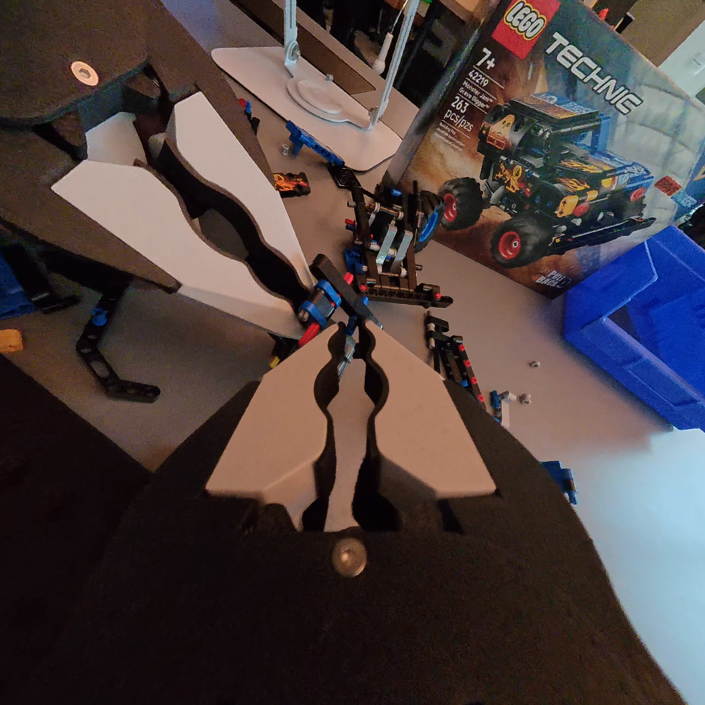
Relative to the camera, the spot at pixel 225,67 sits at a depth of 0.339 m.
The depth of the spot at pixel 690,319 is 0.448 m.
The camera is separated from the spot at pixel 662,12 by 4.210 m.
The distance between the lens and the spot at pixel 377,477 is 0.075 m.
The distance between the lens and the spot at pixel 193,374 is 0.172 m.
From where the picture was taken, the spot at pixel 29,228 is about 0.082 m away.
